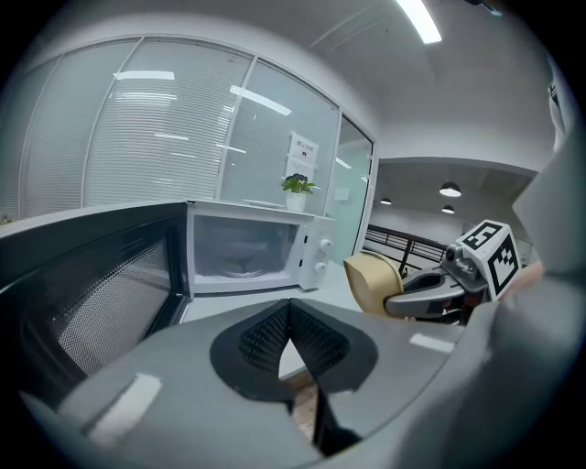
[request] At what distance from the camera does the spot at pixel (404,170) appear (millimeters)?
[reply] 2592 millimeters.
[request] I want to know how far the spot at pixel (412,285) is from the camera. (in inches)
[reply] 6 inches from the camera.
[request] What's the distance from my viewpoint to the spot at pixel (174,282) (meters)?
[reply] Roughly 0.22 meters from the viewpoint.
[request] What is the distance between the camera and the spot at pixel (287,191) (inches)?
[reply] Maybe 21 inches.
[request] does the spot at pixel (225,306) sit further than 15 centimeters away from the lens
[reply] Yep.
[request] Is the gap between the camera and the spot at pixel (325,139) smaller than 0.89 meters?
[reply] Nope.
